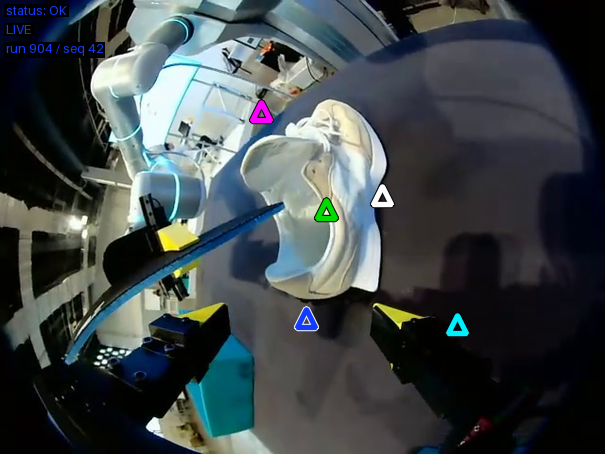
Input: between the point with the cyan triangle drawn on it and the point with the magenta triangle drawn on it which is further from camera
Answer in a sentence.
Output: It would be the point with the magenta triangle drawn on it.
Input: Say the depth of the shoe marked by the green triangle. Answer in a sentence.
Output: The depth is 17.7 centimetres.
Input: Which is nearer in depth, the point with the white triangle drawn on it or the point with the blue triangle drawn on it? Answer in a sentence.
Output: That's the point with the white triangle drawn on it.
